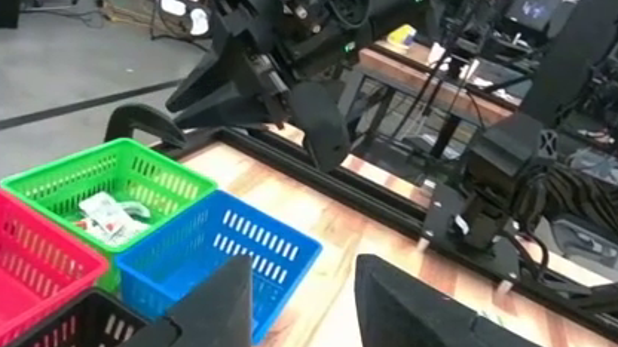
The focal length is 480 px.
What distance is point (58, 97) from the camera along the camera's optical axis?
2447mm

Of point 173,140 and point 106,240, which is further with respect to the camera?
point 173,140

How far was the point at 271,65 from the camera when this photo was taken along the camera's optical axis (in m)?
0.33

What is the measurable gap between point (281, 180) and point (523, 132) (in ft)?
0.95

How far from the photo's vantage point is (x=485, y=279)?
23.68 inches

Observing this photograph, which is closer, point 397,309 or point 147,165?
point 397,309

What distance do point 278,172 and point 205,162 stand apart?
0.10 metres

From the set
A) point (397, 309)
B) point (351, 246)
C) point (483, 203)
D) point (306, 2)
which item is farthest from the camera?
point (483, 203)

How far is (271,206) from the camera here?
1.859 feet

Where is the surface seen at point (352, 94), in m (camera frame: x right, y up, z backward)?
(0.163, 0.304, -1.899)

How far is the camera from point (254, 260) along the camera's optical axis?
43.9cm

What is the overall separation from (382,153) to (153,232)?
241.2 centimetres

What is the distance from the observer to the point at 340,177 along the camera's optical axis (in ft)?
2.25

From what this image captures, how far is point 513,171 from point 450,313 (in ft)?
1.69

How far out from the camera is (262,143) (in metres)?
0.69

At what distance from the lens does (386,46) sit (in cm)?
201.7

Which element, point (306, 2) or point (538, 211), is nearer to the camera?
point (306, 2)

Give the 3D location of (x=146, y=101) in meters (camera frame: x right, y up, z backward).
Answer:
(-0.967, 0.426, -2.795)

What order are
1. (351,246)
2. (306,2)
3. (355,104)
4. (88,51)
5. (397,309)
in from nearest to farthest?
(397,309) → (306,2) → (351,246) → (355,104) → (88,51)

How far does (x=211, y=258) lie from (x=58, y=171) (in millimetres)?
153

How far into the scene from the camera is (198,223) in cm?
42.1

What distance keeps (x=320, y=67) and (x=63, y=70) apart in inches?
113.90

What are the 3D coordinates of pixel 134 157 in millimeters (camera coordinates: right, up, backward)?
(-174, 15, -465)
